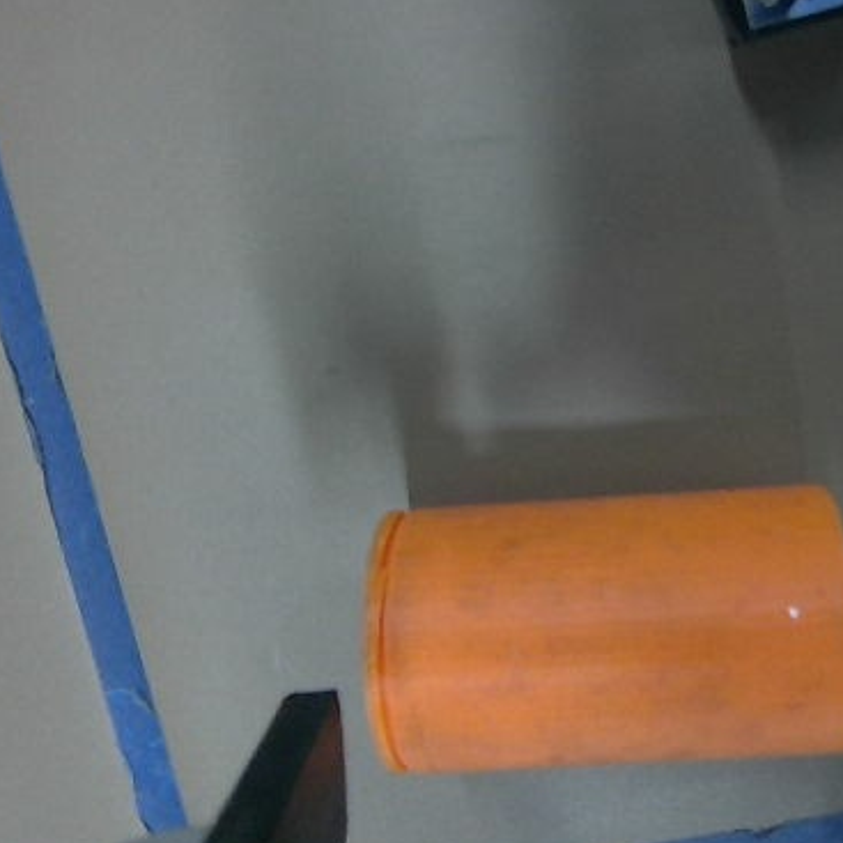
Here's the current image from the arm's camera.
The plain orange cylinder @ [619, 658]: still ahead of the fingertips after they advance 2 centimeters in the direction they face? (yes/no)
no
